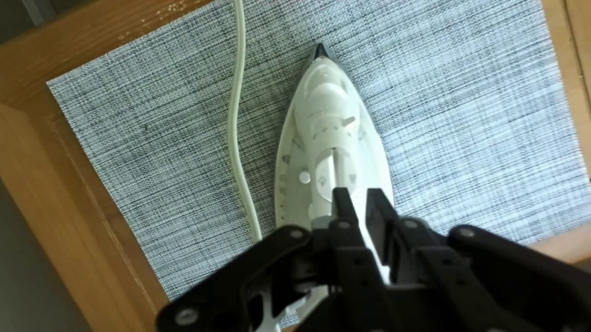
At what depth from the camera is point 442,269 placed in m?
0.094

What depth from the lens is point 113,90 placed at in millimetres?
332

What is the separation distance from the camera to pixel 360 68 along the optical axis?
0.318m

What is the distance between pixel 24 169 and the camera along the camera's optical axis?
0.355 metres

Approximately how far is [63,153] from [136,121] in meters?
0.087

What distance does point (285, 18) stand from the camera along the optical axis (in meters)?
0.310

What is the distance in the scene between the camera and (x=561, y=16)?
0.301 metres

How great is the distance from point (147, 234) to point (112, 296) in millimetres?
91

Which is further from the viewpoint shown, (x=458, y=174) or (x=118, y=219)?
(x=118, y=219)

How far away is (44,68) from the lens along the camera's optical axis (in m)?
0.329

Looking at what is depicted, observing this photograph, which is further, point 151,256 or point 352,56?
point 151,256

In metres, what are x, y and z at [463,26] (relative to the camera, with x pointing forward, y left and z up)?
(0.306, -0.150, 0.127)

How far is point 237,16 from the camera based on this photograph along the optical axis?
0.286 meters

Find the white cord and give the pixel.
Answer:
(233, 115)

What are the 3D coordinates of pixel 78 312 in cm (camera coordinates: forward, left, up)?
(46.0, 29.8, -19.7)

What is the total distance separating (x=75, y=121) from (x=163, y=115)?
8.9 cm

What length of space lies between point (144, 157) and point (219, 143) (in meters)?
0.080

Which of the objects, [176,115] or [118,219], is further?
[118,219]
